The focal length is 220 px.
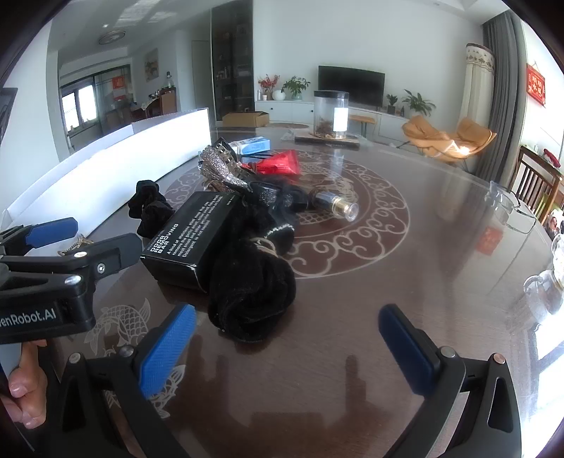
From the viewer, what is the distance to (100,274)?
7.8 centimetres

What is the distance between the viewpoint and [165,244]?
0.16 m

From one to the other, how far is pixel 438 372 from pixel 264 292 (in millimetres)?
110

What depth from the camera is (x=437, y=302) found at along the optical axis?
0.497 ft

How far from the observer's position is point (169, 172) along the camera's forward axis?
0.37 meters

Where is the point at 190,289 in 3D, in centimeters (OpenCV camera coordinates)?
(-8.0, 4.0, 16.8)

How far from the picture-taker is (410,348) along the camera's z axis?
0.07m

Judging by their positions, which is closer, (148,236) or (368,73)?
(148,236)

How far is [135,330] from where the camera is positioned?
13.3 centimetres

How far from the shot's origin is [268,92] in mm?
2683

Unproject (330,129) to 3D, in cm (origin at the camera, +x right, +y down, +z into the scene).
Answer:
(10.8, -27.2, 46.2)

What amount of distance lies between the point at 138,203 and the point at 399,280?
0.948 ft

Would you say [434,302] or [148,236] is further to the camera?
[148,236]

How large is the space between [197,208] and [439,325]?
0.787ft

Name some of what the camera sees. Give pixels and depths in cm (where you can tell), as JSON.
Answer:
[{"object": "black cloth", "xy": [254, 292], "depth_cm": 13.2}, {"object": "clear vial", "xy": [338, 206]}]

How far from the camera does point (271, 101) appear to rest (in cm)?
264.8

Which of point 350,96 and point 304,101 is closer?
point 350,96

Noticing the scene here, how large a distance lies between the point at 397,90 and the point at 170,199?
296.1 centimetres
